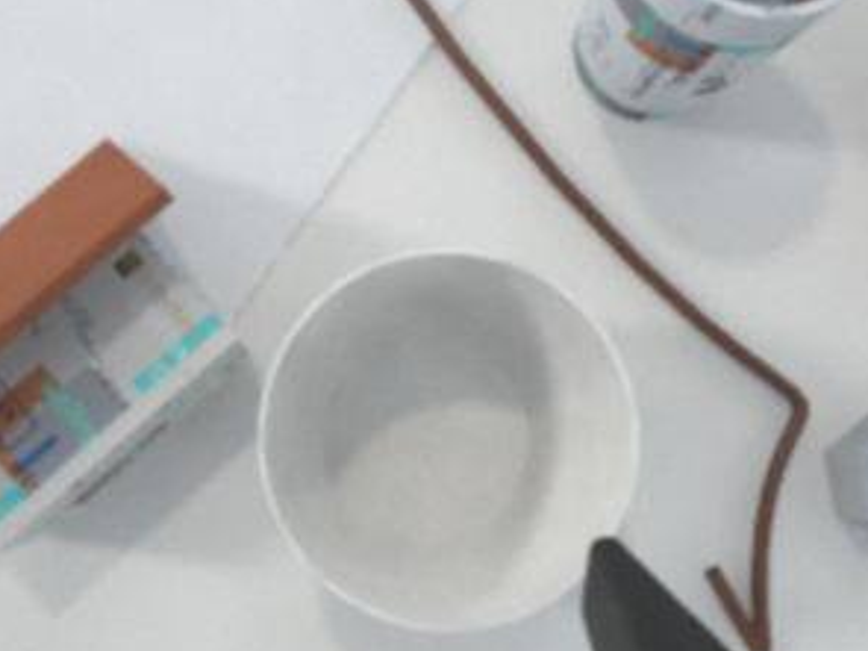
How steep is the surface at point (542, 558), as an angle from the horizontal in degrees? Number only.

82

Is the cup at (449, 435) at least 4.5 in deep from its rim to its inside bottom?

no

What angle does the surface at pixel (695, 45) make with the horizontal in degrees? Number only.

86

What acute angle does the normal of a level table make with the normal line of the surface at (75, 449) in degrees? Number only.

0

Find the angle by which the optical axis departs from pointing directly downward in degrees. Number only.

10

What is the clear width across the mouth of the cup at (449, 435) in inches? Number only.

3.8

